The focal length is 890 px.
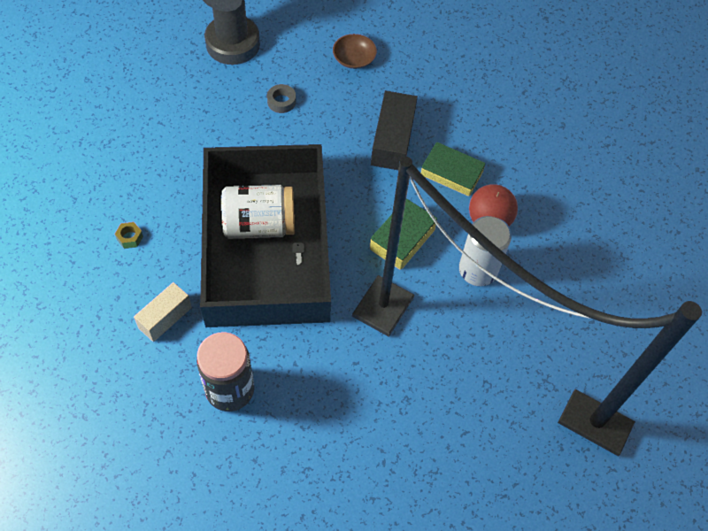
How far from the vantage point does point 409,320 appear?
1.438 meters

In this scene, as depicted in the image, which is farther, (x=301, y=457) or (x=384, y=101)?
(x=384, y=101)

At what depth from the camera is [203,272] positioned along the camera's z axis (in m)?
1.381

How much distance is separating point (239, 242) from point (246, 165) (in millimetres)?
141

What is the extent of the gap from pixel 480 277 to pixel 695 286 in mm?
371

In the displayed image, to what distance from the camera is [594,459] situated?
4.390 feet

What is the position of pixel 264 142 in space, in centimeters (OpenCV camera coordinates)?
(-16.2, -22.3, 159.9)

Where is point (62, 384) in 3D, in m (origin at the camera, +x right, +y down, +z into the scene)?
(-0.448, 0.183, 1.361)

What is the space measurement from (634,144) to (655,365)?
623 mm

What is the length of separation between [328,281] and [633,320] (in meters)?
0.481

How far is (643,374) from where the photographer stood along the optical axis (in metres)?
1.159

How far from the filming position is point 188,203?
152.8 cm

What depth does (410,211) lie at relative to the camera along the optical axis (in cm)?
149.3

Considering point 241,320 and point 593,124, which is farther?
point 593,124

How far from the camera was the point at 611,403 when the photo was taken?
1262 millimetres

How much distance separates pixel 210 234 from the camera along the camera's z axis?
1.474 m

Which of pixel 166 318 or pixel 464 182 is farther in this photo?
pixel 464 182
